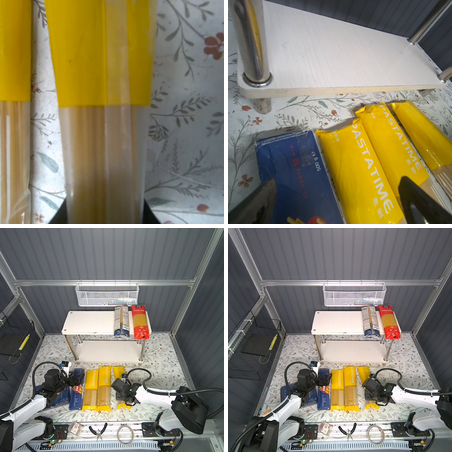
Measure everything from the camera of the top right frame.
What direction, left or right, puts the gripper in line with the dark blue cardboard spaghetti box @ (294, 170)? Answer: left
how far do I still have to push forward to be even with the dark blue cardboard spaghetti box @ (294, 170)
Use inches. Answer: 1.5
